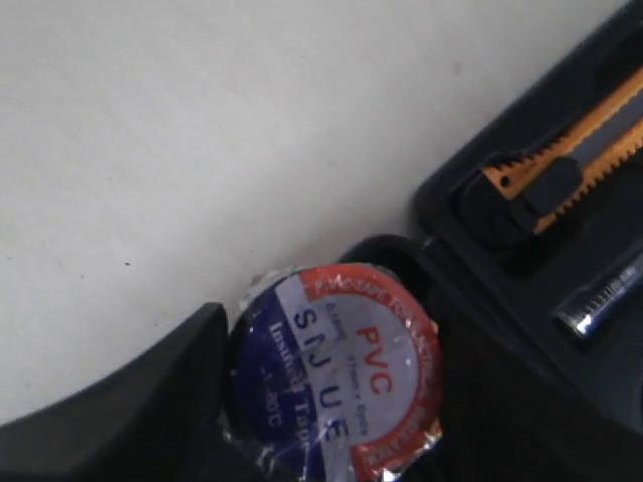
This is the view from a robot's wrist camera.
Question: Could you tell me how far apart the orange utility knife at (563, 166) and point (537, 197) really are, in centimeters?
Answer: 1.6

Question: I need to know: is point (334, 224) over 50 centimetres from the camera? (yes/no)
Answer: No

Question: depth from camera for the orange utility knife at (563, 166)
Report lengths in centimeters.
Answer: 18.8

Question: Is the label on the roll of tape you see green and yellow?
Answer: No, the label on the tape is red, blue and white.

Question: Distance of point (274, 76) from the lens, in centimeters?
Answer: 19.2

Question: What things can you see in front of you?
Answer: A roll of PVC tape, a black tray, an orange utility knife, a metallic cylindrical item and a pale surface.

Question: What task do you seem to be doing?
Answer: You seem to be moving a roll of PVC tape next to a black tray, either picking it up or putting it down.

